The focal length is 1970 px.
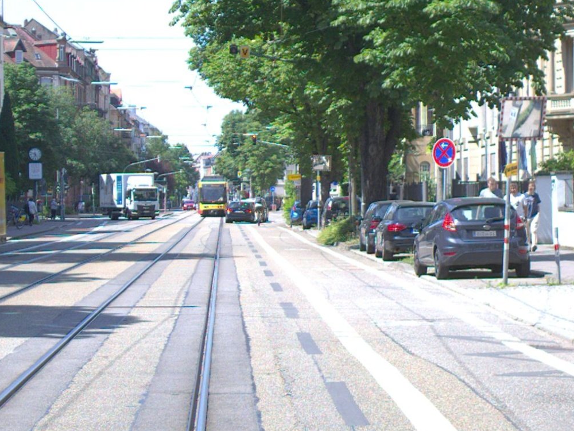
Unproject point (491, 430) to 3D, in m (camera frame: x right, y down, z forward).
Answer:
(1.33, 1.39, 12.80)

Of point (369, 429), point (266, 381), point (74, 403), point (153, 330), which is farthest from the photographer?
point (153, 330)

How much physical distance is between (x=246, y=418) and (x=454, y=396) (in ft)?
7.79

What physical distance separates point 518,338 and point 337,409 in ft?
27.4

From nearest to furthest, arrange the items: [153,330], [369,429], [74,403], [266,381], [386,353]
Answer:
[369,429] → [74,403] → [266,381] → [386,353] → [153,330]

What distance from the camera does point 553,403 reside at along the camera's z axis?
14.4 metres

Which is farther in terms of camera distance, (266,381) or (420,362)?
(420,362)

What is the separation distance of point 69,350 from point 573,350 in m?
5.43

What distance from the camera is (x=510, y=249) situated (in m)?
35.0

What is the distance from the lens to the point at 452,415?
44.2 feet

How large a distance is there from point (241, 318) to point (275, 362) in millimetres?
6198

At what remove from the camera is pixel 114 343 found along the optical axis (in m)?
19.6

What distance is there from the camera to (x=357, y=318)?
960 inches

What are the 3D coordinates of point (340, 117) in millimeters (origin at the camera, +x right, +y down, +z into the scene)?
(2050, -3706, 74955)

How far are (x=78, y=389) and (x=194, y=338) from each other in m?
5.22

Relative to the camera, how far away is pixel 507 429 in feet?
41.9

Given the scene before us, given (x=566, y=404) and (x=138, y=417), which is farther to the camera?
(x=566, y=404)

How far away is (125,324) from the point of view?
2272 centimetres

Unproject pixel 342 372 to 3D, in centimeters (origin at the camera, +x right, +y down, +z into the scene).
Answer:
(47, 131, 1650)

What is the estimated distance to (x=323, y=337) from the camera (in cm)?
2130

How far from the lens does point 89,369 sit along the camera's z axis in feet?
55.1

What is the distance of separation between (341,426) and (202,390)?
97.4 inches

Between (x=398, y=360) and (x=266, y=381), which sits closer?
(x=266, y=381)
